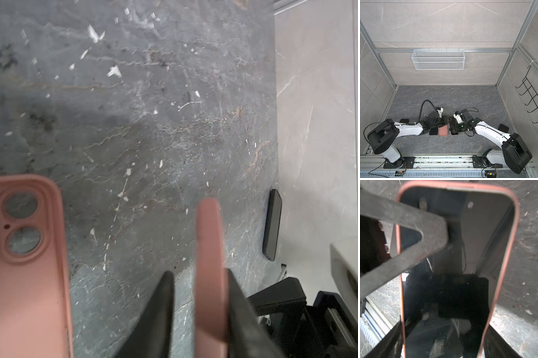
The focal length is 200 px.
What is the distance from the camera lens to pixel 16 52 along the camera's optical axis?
113mm

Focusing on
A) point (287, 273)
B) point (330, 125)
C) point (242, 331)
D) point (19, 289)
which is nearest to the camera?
point (242, 331)

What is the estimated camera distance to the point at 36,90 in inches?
4.71

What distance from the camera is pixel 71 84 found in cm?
13.3

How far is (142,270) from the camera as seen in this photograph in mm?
179

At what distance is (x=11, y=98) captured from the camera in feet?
0.367

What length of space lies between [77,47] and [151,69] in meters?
0.065

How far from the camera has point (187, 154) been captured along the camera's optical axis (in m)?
0.223

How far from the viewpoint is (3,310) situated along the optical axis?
111mm

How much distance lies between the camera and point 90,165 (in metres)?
0.144

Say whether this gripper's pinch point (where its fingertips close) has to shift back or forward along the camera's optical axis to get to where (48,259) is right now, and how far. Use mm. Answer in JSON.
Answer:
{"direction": "forward", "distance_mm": 28}

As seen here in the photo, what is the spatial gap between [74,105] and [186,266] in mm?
178

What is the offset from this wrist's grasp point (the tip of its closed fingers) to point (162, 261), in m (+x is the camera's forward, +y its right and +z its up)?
(0.100, -0.023, -0.026)

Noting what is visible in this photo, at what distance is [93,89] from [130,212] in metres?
0.089

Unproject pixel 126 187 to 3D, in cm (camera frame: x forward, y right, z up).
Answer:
(16.5, -4.1, -0.6)

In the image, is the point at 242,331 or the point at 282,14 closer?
the point at 242,331

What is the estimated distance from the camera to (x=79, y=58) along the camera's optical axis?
0.137 meters

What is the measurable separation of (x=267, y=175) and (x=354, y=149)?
0.249 m

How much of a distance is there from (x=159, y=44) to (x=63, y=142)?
127mm

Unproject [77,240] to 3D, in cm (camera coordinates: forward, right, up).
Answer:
(13.8, -6.4, -3.7)

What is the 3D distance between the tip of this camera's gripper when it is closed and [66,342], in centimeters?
9.6

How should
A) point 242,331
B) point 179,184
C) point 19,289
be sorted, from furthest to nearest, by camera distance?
point 179,184 > point 19,289 > point 242,331

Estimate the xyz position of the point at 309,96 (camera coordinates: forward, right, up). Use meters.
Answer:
(0.529, 0.372, 0.219)

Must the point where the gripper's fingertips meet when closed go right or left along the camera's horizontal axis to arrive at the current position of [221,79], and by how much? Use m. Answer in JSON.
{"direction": "right", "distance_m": 0.055}

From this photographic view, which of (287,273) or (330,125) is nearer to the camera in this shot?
(330,125)

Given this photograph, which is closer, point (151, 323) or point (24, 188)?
point (151, 323)

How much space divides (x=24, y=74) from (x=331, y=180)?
2.097 ft
